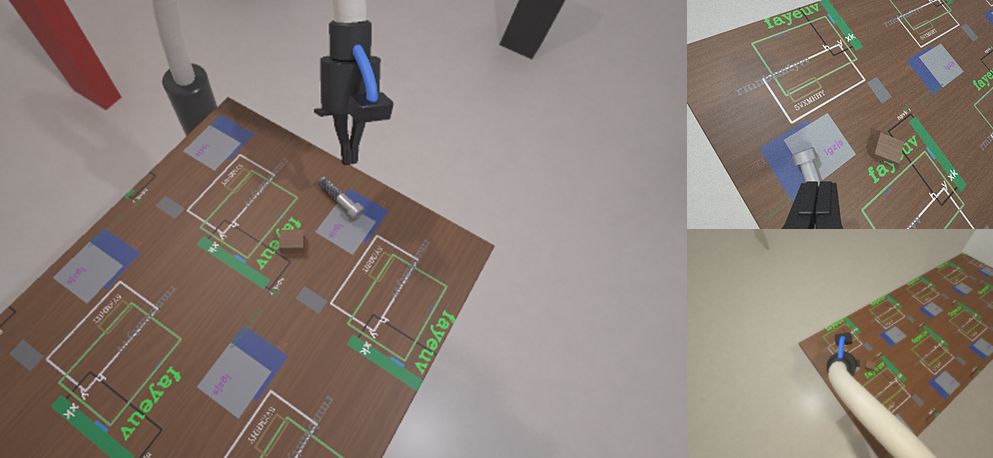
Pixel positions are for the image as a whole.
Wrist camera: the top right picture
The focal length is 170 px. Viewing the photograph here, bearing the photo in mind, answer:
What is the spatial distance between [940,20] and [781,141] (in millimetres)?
435

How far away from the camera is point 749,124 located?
0.755 ft

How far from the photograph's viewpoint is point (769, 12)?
4.206ft

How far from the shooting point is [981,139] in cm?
31.4

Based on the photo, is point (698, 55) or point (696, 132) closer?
point (698, 55)

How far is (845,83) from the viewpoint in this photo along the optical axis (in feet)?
0.93

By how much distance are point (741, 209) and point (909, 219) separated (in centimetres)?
98.9

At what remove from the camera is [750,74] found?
250mm

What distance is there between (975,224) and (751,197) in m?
0.34

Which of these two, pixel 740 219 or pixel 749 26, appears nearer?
pixel 749 26

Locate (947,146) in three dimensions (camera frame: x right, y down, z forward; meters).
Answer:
(0.191, 0.057, 0.293)

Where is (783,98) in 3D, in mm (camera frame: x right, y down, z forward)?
(-86, -24, 251)

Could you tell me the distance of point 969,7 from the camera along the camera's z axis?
1.385 ft

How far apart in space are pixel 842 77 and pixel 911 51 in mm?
165

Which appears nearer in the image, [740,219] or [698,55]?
[698,55]

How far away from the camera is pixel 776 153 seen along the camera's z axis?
0.23 meters

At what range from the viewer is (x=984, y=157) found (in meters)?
0.30
